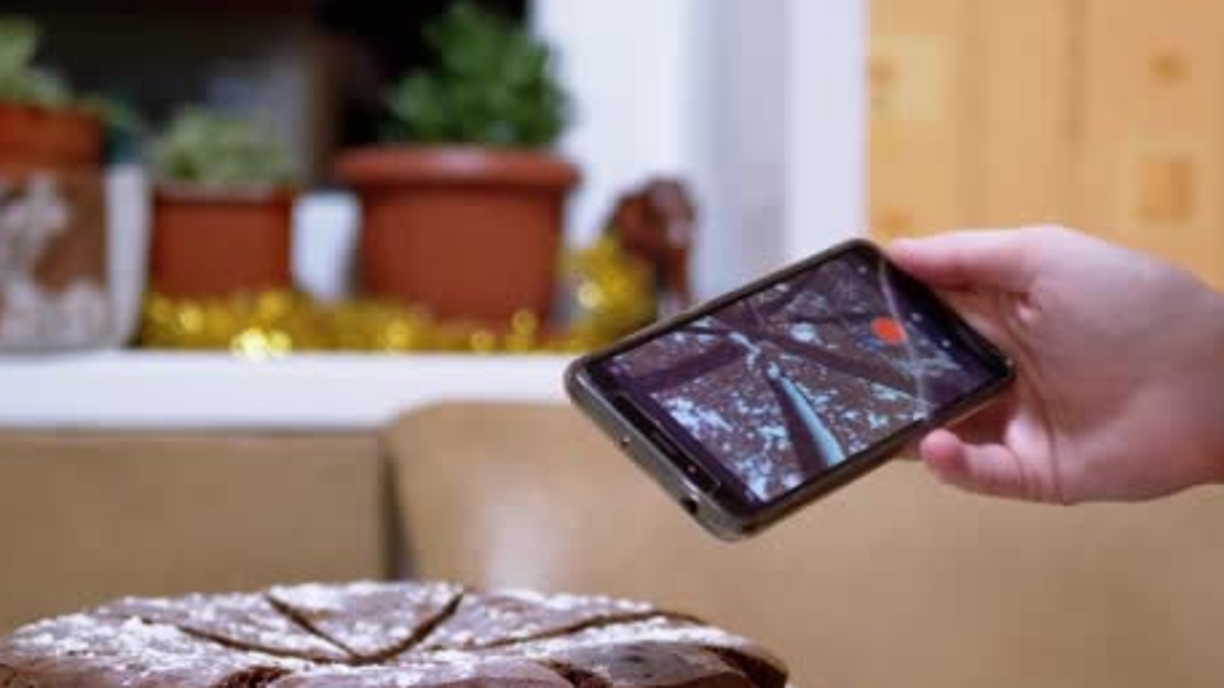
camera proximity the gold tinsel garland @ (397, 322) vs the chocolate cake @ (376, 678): The chocolate cake
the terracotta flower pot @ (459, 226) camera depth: 1.76 m
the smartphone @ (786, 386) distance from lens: 0.91 m
